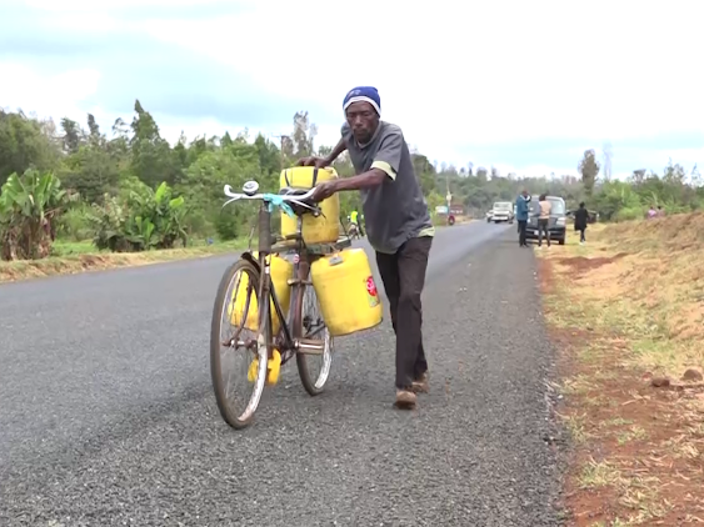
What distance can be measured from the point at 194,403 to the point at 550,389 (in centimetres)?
241

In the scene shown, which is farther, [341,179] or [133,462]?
[341,179]

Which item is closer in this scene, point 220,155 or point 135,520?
point 135,520

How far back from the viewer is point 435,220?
7434 centimetres

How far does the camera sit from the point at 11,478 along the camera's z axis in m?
3.44

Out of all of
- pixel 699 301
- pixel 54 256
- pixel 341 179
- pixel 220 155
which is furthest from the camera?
pixel 220 155

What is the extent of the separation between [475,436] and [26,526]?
2.28 m

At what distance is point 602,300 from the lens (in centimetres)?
1045

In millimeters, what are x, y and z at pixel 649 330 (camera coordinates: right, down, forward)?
(2952, 664, 7705)

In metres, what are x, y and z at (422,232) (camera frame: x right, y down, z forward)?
(0.44, -0.19, 4.90)

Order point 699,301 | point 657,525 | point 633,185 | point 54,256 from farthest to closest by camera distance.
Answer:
point 633,185 > point 54,256 > point 699,301 > point 657,525

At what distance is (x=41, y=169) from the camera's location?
6013 centimetres

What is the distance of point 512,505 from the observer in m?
3.23

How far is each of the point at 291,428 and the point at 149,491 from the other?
3.68 feet

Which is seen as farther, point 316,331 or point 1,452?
point 316,331

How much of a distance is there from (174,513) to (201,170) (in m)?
37.6

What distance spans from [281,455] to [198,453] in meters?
0.42

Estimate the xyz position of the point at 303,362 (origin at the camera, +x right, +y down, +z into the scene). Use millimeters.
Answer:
(-310, 631, 4873)

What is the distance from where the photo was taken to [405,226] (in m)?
4.87

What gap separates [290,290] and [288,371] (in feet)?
3.96

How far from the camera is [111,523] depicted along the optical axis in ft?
9.77

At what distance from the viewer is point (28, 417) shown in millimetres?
4445

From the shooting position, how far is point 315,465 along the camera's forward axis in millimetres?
3677
